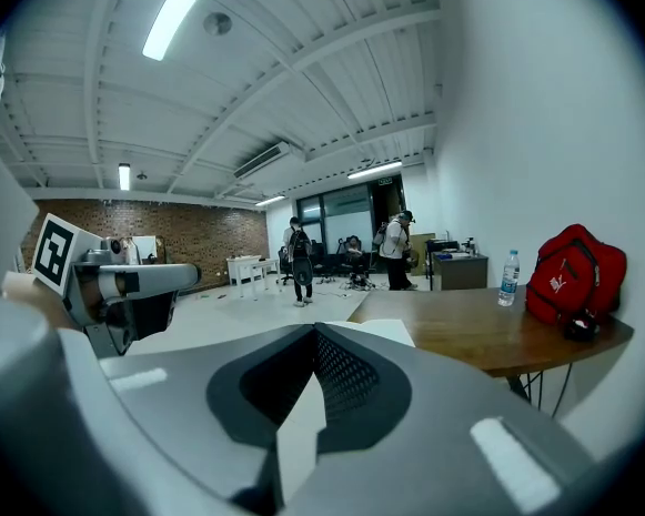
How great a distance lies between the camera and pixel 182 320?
221.6 centimetres

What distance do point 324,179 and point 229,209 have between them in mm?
3131

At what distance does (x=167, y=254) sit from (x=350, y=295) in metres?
4.240

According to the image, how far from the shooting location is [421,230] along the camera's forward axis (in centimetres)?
350.0

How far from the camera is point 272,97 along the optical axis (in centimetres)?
151.1

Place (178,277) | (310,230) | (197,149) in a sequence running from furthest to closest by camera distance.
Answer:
(310,230), (197,149), (178,277)

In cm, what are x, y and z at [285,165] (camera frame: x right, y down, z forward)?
(-69.1, -174.5, 287.7)

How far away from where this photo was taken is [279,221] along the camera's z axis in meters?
5.472

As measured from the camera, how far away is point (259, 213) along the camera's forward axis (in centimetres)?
570.1

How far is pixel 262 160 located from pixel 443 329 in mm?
3182

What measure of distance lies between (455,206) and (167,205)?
240.12 inches

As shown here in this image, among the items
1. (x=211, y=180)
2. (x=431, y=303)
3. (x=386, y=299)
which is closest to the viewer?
(x=431, y=303)

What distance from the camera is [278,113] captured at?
6.007 ft

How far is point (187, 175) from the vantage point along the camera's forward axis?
2.870 metres

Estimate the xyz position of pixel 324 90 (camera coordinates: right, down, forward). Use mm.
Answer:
(46, -2065, 1521)

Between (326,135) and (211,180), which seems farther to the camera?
(211,180)

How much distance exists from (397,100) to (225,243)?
530.8cm

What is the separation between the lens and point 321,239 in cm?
500.2

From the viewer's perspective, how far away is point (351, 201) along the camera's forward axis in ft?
14.915

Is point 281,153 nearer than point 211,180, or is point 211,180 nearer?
point 281,153

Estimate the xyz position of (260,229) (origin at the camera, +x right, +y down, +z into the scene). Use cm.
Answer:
(-221.9, -101.7, 571.4)

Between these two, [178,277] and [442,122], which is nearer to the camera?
[178,277]

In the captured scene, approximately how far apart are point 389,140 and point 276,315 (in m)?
3.718
